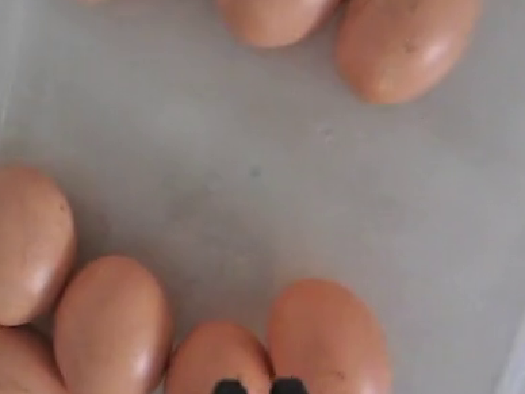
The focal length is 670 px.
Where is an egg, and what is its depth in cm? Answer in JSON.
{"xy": [412, 14], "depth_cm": 21.1}
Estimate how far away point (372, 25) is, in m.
0.215
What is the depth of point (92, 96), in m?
0.267
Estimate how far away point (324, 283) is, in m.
0.247
